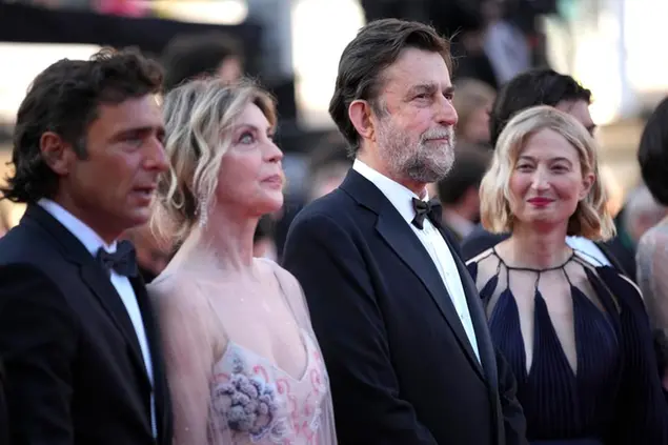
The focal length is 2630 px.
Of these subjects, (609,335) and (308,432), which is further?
(609,335)

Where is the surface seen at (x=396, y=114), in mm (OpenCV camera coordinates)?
(202, -353, 8562)

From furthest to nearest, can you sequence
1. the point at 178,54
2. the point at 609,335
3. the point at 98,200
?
1. the point at 178,54
2. the point at 609,335
3. the point at 98,200

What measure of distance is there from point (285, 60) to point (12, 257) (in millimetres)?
15700

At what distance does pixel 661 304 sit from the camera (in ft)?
33.8

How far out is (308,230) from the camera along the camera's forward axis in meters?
8.18

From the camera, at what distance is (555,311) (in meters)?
9.46

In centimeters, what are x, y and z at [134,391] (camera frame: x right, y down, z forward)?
(-49, 42, 645)

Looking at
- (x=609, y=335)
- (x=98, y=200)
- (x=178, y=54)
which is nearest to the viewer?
(x=98, y=200)

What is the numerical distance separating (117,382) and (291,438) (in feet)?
3.38

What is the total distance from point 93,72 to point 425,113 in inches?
82.3

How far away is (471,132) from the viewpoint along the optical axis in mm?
15023

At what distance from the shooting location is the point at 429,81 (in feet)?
28.1

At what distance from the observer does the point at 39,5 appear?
677 inches

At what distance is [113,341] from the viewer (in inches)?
252

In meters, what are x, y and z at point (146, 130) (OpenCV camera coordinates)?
(-0.48, -0.24, 6.76)

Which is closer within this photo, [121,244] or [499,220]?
[121,244]

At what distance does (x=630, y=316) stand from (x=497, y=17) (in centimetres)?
975

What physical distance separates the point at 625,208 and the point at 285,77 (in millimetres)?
6060

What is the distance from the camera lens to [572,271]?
973 centimetres

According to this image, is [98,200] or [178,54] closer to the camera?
[98,200]

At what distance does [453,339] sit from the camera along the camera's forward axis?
26.6 feet

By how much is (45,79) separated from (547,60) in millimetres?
13797
